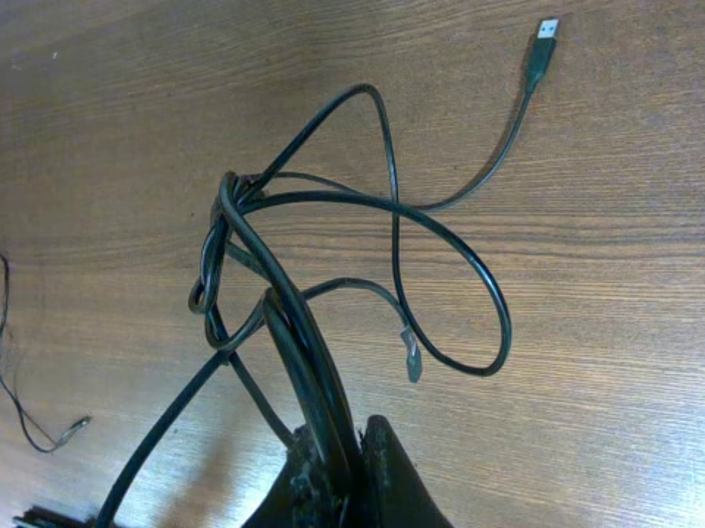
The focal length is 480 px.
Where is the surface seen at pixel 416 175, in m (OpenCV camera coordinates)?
(0.050, -0.070, 0.375)

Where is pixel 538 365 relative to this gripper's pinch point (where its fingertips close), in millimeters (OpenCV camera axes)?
(132, 38, 244)

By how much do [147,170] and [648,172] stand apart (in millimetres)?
461

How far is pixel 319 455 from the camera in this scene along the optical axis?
0.074 m

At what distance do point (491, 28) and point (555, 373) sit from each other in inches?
9.98

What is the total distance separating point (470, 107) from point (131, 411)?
1.554 ft

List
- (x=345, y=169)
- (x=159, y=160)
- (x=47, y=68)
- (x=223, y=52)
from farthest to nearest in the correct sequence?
1. (x=47, y=68)
2. (x=159, y=160)
3. (x=223, y=52)
4. (x=345, y=169)

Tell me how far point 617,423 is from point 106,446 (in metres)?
0.533

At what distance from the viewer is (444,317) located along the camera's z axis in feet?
1.209

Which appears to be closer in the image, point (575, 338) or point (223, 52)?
point (575, 338)

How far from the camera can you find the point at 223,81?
459 mm

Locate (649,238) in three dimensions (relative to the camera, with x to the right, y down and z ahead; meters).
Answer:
(0.193, -0.017, 0.304)

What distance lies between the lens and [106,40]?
53.4 cm

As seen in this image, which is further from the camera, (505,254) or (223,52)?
(223,52)

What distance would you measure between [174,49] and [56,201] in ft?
0.816

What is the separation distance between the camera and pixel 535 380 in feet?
1.116

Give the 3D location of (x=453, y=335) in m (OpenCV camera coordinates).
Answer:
(0.077, 0.055, 0.366)

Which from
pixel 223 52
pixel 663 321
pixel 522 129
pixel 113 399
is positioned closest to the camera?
pixel 663 321

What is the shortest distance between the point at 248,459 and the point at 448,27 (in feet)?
1.382

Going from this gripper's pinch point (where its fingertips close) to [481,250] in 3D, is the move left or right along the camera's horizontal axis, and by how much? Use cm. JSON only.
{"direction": "right", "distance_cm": 9.5}

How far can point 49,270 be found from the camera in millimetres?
593

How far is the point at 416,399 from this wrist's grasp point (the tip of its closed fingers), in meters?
0.301

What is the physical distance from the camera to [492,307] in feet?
1.154

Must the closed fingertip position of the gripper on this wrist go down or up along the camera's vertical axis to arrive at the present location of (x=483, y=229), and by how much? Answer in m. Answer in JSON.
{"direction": "up", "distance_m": 0.060}

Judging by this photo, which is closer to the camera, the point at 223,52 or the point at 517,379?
the point at 517,379

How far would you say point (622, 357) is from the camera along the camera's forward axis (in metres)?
0.314

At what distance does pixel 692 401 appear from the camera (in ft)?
0.976
